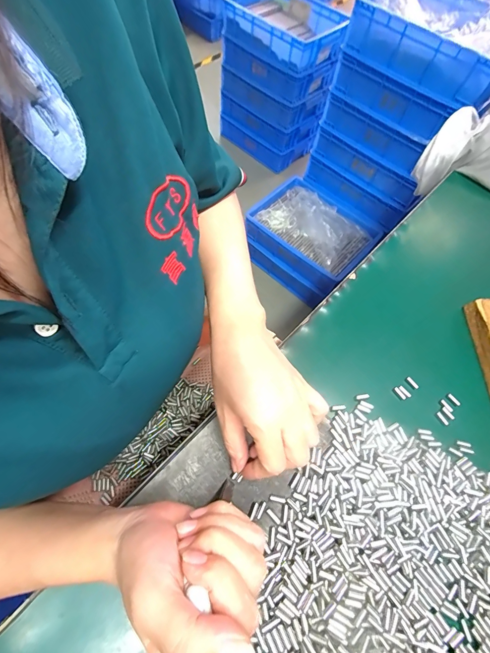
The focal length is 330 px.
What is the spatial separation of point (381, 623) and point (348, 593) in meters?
0.028

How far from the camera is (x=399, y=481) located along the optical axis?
11.07 inches

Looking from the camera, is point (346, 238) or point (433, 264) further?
point (346, 238)

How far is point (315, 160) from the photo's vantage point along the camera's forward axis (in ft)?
3.785

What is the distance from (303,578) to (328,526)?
0.040 metres

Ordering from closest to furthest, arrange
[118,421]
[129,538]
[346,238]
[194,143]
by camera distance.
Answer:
[129,538] < [118,421] < [194,143] < [346,238]

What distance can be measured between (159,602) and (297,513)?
143mm

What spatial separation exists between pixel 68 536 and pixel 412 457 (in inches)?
10.71

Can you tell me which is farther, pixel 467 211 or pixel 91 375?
pixel 467 211

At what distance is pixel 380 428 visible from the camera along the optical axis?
303mm

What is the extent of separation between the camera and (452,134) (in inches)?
18.85

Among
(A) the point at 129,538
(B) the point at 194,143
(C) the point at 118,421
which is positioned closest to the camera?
(A) the point at 129,538

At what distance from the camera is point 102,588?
23.4 centimetres

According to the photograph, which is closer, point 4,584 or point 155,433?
point 4,584

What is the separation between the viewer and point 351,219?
1.172 m

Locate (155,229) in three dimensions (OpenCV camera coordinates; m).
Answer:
(-0.054, -0.059, 0.200)

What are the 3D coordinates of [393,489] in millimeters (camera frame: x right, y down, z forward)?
(124, 136, 277)

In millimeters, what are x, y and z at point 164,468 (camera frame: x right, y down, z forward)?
(-66, 116, 269)

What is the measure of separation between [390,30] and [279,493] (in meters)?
1.024

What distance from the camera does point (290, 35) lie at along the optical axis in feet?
3.530

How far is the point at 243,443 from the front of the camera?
26.3 cm

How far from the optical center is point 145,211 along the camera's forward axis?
0.629 feet

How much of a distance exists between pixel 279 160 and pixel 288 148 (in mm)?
56
